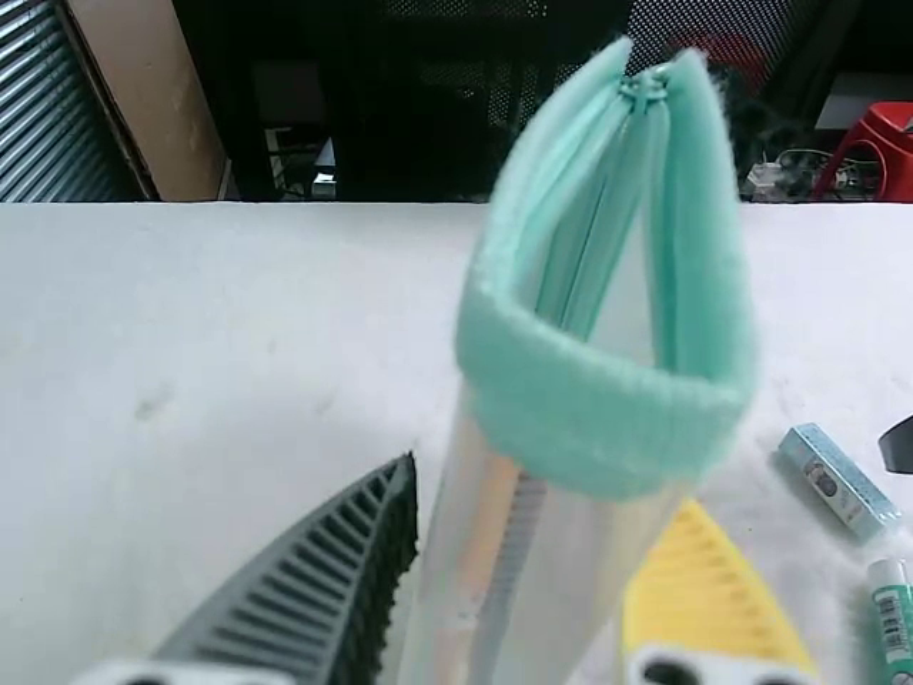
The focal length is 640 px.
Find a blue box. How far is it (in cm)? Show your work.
Location: (840, 483)
Edges: (821, 496), (855, 464)
Size in pixels = √((855 − 821)² + (496 − 464)²) = 47 px
Actual size ≈ 2.1 cm
Distance from the camera = focal length × actual size ÷ size in pixels = 640 × 2.1 ÷ 47 = 28.6 cm
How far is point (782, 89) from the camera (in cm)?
57.6
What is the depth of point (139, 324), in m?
0.38
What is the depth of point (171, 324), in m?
0.38
